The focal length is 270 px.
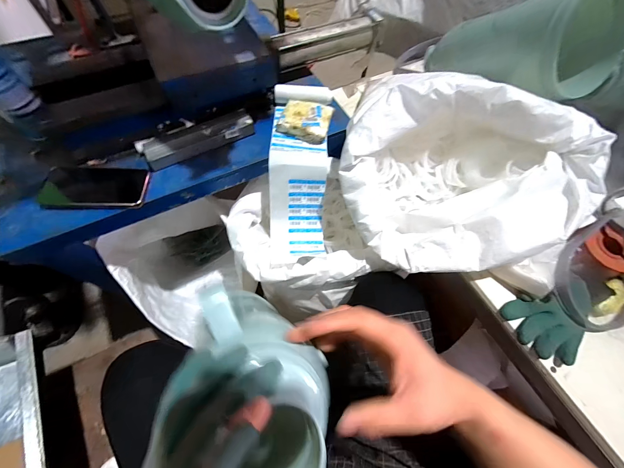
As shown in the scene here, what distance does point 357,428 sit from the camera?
8.19 inches

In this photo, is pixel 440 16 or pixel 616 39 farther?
pixel 440 16

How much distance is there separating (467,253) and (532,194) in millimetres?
134

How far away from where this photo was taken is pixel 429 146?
1.811 ft

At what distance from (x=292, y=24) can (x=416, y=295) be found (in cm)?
216.7

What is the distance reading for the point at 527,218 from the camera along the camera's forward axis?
0.428 metres

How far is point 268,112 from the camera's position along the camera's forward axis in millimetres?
574

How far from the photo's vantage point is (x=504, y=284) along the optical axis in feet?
1.626

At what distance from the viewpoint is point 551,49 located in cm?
41.1

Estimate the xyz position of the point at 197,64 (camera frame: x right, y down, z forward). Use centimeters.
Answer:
(-19.7, -29.2, 46.1)

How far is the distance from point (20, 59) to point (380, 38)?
2.665 ft

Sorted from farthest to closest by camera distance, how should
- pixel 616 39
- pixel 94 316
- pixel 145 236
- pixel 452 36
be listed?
pixel 94 316
pixel 145 236
pixel 452 36
pixel 616 39

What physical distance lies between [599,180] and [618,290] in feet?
0.741

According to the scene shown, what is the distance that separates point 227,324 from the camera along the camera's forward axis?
0.831 feet

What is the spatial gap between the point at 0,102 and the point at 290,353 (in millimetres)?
622

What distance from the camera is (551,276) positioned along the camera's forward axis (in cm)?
46.4

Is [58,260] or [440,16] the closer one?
[58,260]

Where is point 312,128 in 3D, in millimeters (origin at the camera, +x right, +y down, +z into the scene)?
(1, -208, 528)

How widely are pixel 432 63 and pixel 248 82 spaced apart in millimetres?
450

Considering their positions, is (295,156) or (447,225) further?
(295,156)

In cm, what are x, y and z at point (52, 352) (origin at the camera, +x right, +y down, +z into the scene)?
(-91.4, 41.8, 94.6)

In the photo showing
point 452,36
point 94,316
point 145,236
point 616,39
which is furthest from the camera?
point 94,316

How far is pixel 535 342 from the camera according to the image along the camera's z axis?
44.6 cm
